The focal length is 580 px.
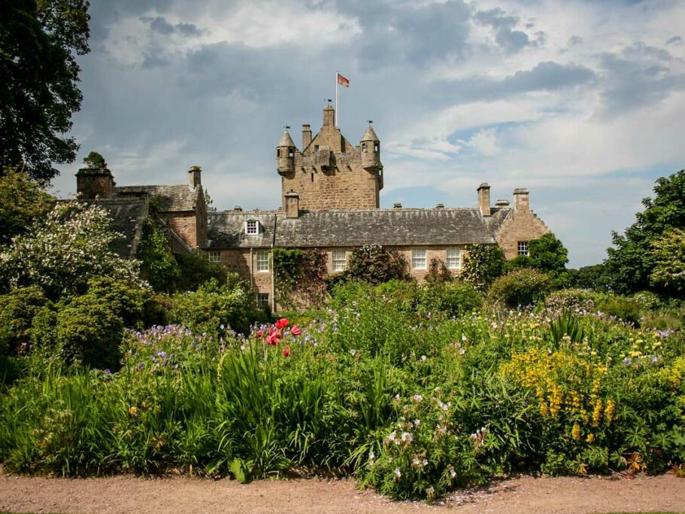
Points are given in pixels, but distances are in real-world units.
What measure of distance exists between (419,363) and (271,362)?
2.03 meters

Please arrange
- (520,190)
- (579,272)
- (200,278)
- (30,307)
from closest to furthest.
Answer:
(30,307), (200,278), (520,190), (579,272)

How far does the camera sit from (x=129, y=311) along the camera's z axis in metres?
12.2

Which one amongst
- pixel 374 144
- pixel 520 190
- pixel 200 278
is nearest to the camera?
pixel 200 278

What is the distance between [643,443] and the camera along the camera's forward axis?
6626 mm

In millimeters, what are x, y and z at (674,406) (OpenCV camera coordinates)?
(3940, 1765, 6874)

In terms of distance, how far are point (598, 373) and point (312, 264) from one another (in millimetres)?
24659

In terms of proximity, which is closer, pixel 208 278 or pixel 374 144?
pixel 208 278

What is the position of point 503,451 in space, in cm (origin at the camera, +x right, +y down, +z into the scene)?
(185, 222, 667)

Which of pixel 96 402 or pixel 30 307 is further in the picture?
pixel 30 307

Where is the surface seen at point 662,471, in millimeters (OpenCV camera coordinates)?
(3714, 2490, 6740)

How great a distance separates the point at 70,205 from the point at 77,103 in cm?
993

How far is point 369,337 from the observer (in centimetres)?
880

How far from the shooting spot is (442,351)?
28.4 feet

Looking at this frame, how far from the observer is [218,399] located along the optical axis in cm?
698

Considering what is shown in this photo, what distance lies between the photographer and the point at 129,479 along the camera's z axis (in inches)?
259

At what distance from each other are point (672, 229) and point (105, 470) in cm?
2561

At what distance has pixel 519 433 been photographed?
6.74 m

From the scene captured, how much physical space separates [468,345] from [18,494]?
6.00 meters

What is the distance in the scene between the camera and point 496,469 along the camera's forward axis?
6515 millimetres

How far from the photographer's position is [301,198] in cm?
3860

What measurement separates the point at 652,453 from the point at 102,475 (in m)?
6.33

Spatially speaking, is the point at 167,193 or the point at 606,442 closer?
the point at 606,442
